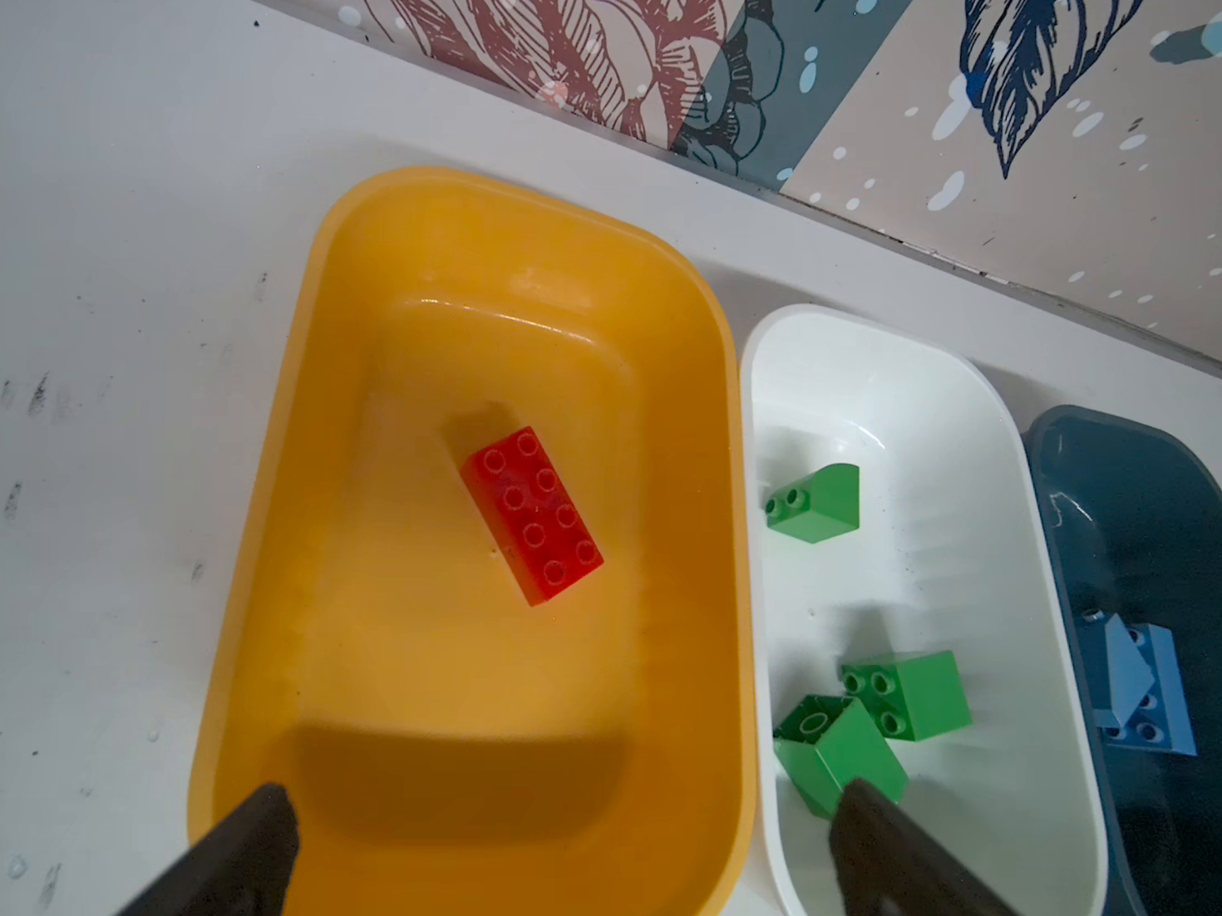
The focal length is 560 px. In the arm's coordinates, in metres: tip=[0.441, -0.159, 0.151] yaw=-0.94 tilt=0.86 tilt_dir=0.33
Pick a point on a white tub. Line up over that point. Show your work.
White tub: at (938, 576)
Spot straight below the gripper: (440, 749)
Offset right in the image ≈ 0.255 m
Offset up in the image ≈ 0.073 m
Image right, in the arm's axes = (cos(yaw), sin(yaw)) = (cos(-0.94), sin(-0.94)) = (0.590, -0.808)
Image up, in the arm's axes = (-sin(yaw), cos(yaw)) = (0.808, 0.590)
Move = offset right × image right + offset up × image up = 0.255 × (0.590, -0.808) + 0.073 × (0.808, 0.590) = (0.209, -0.163) m
Goal = tip + move = (0.441, -0.159) + (0.209, -0.163) = (0.650, -0.322) m
Length of the move = √(0.209² + (-0.163)²) = 0.265 m
Lined up before moving (within 0.02 m)? 0.265 ≥ 0.02, so no
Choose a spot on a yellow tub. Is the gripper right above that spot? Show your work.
Yellow tub: at (510, 756)
Spot straight below the gripper: (440, 749)
Offset right in the image ≈ 0.028 m
Offset up in the image ≈ -0.003 m
Image right, in the arm's axes = (cos(yaw), sin(yaw)) = (cos(-0.94), sin(-0.94)) = (0.590, -0.808)
Image up, in the arm's axes = (-sin(yaw), cos(yaw)) = (0.808, 0.590)
Move = offset right × image right + offset up × image up = 0.028 × (0.590, -0.808) + (-0.003) × (0.808, 0.590) = (0.014, -0.024) m
Goal = tip + move = (0.441, -0.159) + (0.014, -0.024) = (0.455, -0.183) m
Length of the move = √(0.014² + (-0.024)²) = 0.028 m
Lined up (within 0.02 m)? 0.028 ≥ 0.02, so no
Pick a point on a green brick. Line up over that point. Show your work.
Green brick: at (832, 750)
Spot straight below the gripper: (440, 749)
Offset right in the image ≈ 0.155 m
Offset up in the image ≈ -0.003 m
Image right, in the arm's axes = (cos(yaw), sin(yaw)) = (cos(-0.94), sin(-0.94)) = (0.590, -0.808)
Image up, in the arm's axes = (-sin(yaw), cos(yaw)) = (0.808, 0.590)
Move = offset right × image right + offset up × image up = 0.155 × (0.590, -0.808) + (-0.003) × (0.808, 0.590) = (0.089, -0.127) m
Goal = tip + move = (0.441, -0.159) + (0.089, -0.127) = (0.530, -0.286) m
Length of the move = √(0.089² + (-0.127)²) = 0.155 m
Lined up before moving (within 0.02 m)? 0.155 ≥ 0.02, so no
